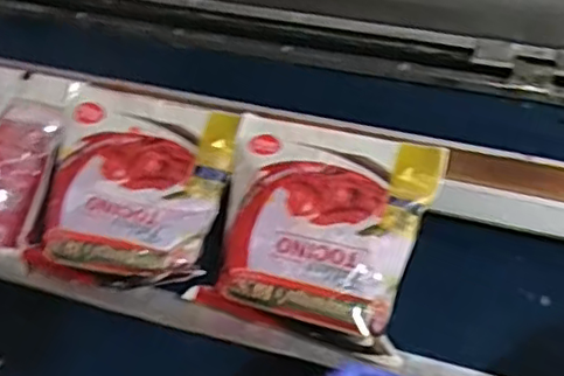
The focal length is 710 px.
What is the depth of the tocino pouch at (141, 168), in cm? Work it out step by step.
Edges: (154, 99), (121, 275)
Actual span: about 13.6 cm
Apparent span = sqrt((154 - 121)^2 + (275 - 99)^2) = 179 px
Distance from the camera = focal length * actual span / apparent span = 710 * 13.6 / 179 = 53.9 cm
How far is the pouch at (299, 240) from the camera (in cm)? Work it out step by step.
Edges: (235, 138), (441, 185)
Actual span: about 14.7 cm
Apparent span = sqrt((441 - 235)^2 + (185 - 138)^2) = 211 px
Distance from the camera = focal length * actual span / apparent span = 710 * 14.7 / 211 = 49.5 cm
